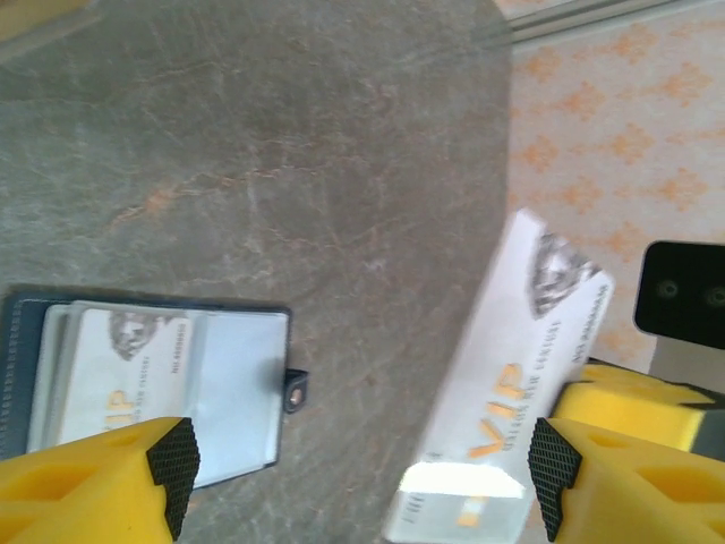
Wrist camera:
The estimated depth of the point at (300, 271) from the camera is 12.3in.
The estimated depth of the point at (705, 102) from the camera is 22.8in.
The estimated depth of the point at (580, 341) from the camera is 5.0in.
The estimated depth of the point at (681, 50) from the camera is 23.4in.
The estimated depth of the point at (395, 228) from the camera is 16.3in.
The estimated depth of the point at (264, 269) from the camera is 11.2in.
